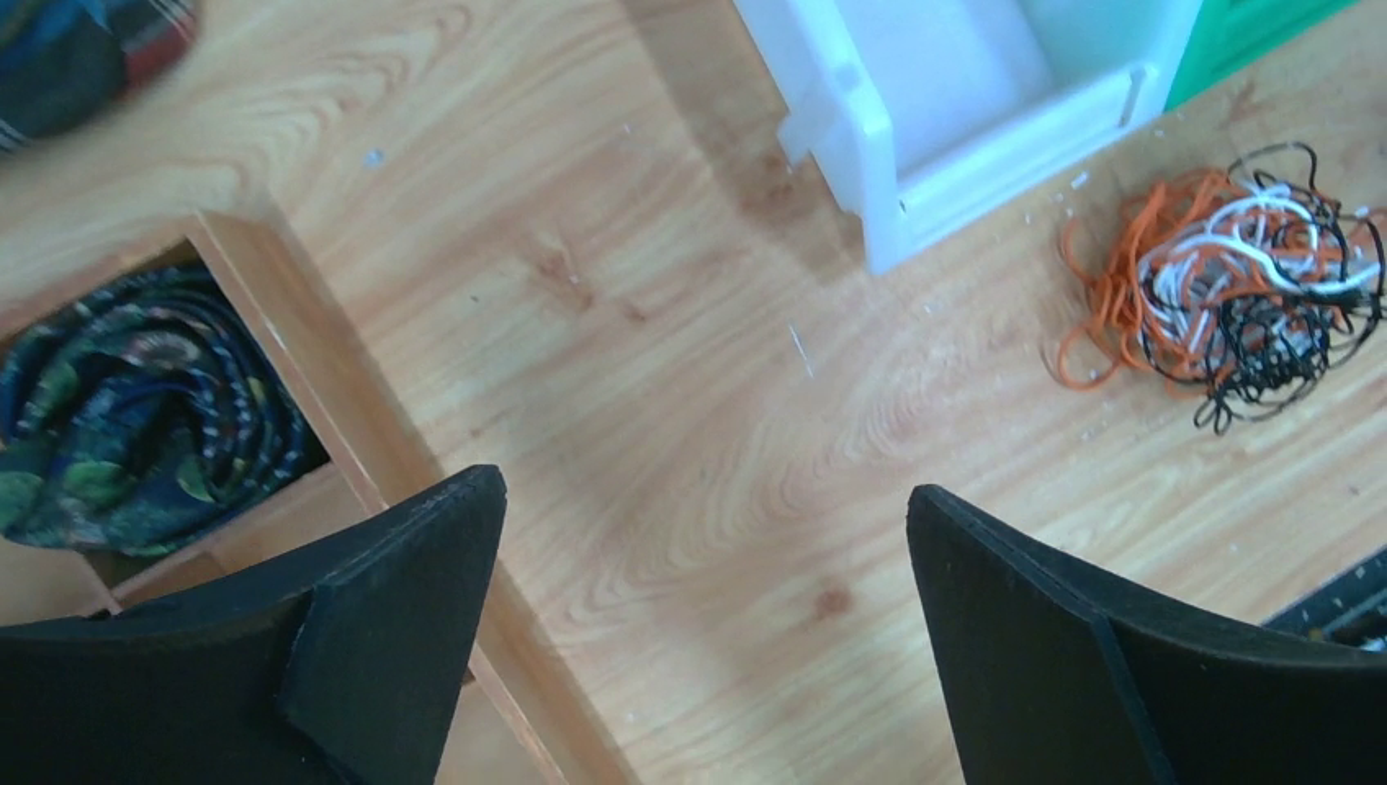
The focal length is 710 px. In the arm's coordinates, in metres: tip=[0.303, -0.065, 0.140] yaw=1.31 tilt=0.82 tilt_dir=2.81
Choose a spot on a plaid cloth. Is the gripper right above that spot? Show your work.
Plaid cloth: at (156, 434)
Where the gripper would land: (683, 428)
Error right in the picture ≈ -0.156 m
Error up in the picture ≈ 0.004 m
Picture right, in the arm's axes = (cos(yaw), sin(yaw)) = (cos(1.31), sin(1.31)) = (0.258, 0.966)
Picture up, in the arm's axes = (-sin(yaw), cos(yaw)) = (-0.966, 0.258)
Move = error right * picture right + error up * picture up = -0.156 * (0.258, 0.966) + 0.004 * (-0.966, 0.258) = (-0.044, -0.150) m
New position = tip + move = (0.303, -0.065) + (-0.044, -0.150) = (0.259, -0.215) m
Distance to move = sqrt((-0.044)^2 + (-0.150)^2) = 0.156 m
Lined up (within 0.02 m)? 0.156 >= 0.02, so no
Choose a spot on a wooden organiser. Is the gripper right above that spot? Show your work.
Wooden organiser: at (378, 470)
Where the gripper would land: (683, 428)
Error right in the picture ≈ -0.101 m
Error up in the picture ≈ -0.010 m
Picture right, in the arm's axes = (cos(yaw), sin(yaw)) = (cos(1.31), sin(1.31)) = (0.258, 0.966)
Picture up, in the arm's axes = (-sin(yaw), cos(yaw)) = (-0.966, 0.258)
Move = error right * picture right + error up * picture up = -0.101 * (0.258, 0.966) + (-0.010) * (-0.966, 0.258) = (-0.016, -0.100) m
New position = tip + move = (0.303, -0.065) + (-0.016, -0.100) = (0.287, -0.165) m
Distance to move = sqrt((-0.016)^2 + (-0.100)^2) = 0.101 m
Lined up (within 0.02 m)? 0.101 >= 0.02, so no
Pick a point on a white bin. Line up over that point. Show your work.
White bin: at (956, 97)
Where the gripper would land: (683, 428)
Error right in the picture ≈ 0.104 m
Error up in the picture ≈ 0.131 m
Picture right, in the arm's axes = (cos(yaw), sin(yaw)) = (cos(1.31), sin(1.31)) = (0.258, 0.966)
Picture up, in the arm's axes = (-sin(yaw), cos(yaw)) = (-0.966, 0.258)
Move = error right * picture right + error up * picture up = 0.104 * (0.258, 0.966) + 0.131 * (-0.966, 0.258) = (-0.100, 0.134) m
New position = tip + move = (0.303, -0.065) + (-0.100, 0.134) = (0.203, 0.069) m
Distance to move = sqrt((-0.100)^2 + 0.134^2) = 0.167 m
Lined up already (within 0.02 m)? 0.167 >= 0.02, so no
